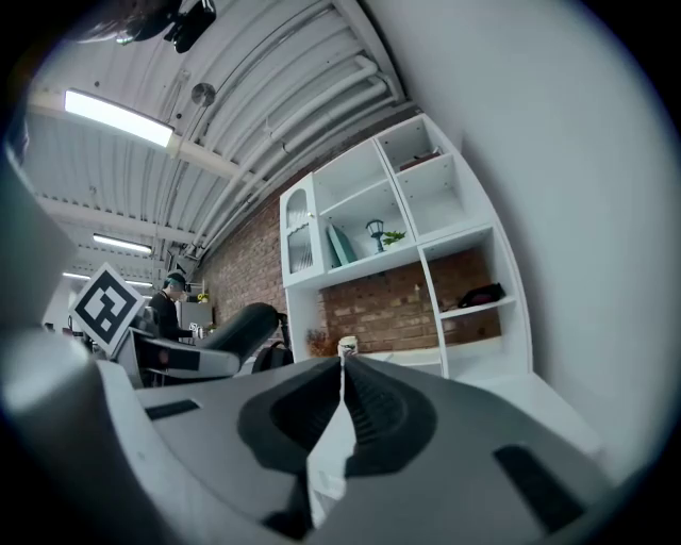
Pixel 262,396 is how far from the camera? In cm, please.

5 cm

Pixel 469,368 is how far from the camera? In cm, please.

46 cm

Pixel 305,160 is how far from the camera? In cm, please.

141 cm

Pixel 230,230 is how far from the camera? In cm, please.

223 cm

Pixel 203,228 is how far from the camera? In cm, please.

193 cm

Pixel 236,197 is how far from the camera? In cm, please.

161 cm

